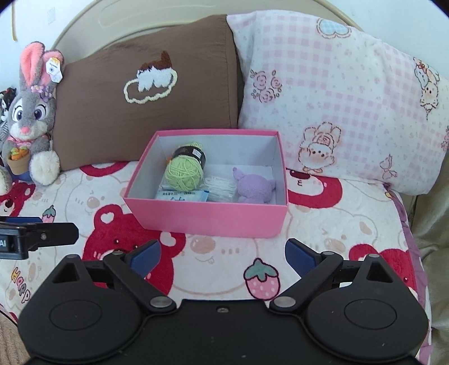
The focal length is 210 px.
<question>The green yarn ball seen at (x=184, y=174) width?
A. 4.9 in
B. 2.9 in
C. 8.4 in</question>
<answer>B</answer>
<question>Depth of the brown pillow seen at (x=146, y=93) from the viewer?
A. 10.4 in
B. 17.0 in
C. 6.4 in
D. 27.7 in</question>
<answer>B</answer>
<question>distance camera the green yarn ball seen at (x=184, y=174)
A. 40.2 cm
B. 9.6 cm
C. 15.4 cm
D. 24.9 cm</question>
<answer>A</answer>
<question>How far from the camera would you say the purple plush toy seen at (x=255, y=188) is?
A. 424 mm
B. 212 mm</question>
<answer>A</answer>
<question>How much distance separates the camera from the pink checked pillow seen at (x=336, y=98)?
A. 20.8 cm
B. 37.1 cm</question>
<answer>B</answer>
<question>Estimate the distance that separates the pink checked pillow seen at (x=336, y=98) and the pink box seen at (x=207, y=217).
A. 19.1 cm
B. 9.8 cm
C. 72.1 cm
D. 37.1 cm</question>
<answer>D</answer>
